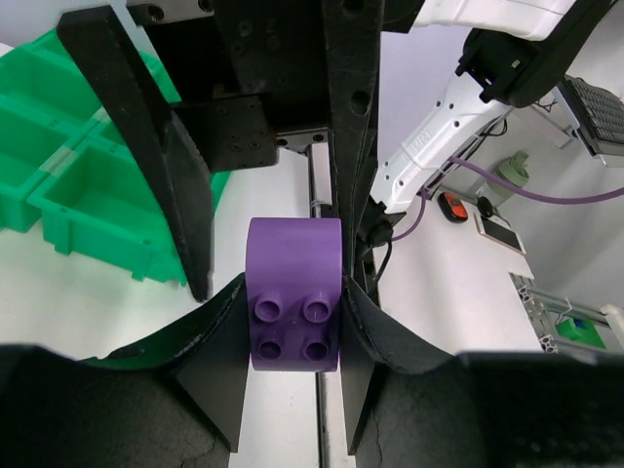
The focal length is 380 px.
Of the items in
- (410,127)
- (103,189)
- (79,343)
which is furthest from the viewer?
(410,127)

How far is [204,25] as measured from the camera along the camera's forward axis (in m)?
0.156

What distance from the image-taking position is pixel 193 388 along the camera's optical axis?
0.070 meters

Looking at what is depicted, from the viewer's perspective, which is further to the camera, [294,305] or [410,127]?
[410,127]

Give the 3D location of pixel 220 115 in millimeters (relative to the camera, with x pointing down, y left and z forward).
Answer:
(-56, 42, 178)

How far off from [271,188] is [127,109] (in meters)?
0.549

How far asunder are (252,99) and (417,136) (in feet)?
1.176

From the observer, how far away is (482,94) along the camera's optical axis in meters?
0.418

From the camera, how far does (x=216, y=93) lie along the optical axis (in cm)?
17.4

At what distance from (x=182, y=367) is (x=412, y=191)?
0.499m

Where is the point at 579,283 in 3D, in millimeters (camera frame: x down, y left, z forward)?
(189, -1089, 1527)

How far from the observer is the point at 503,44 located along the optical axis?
39.0cm

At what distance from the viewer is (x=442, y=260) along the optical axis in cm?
80.7

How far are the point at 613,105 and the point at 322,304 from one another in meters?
0.815

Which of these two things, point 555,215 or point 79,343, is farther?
point 555,215

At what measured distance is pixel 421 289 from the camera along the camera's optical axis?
2.353 feet

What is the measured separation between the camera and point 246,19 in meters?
0.140
